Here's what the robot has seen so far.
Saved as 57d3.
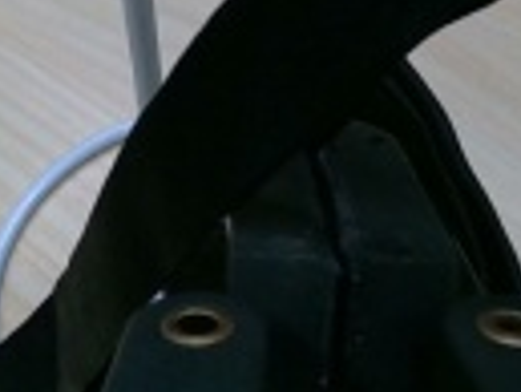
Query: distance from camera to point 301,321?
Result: 8.3 cm
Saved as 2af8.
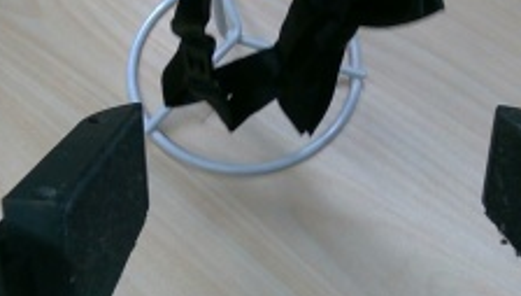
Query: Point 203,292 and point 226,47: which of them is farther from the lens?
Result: point 226,47
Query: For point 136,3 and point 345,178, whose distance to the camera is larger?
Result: point 136,3
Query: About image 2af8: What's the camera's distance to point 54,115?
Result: 28.8 cm
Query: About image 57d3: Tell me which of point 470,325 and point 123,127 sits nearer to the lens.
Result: point 470,325
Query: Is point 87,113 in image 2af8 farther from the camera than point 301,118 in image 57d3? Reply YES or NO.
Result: YES
